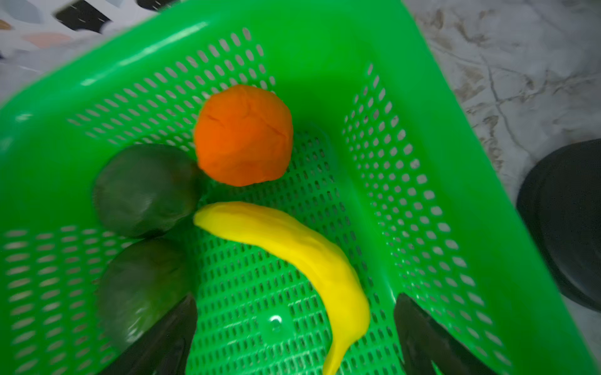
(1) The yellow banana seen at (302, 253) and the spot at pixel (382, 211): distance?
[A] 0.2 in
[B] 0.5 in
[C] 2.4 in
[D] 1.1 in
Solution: C
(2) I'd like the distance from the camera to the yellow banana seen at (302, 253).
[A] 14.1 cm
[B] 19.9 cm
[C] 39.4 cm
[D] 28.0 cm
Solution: A
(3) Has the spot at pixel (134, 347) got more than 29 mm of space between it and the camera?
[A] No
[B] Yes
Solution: B
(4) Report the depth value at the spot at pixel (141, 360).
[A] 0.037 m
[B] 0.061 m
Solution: B
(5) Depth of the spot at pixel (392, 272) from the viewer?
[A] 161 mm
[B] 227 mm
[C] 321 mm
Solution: A
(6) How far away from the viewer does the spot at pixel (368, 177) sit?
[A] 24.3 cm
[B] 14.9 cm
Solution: B
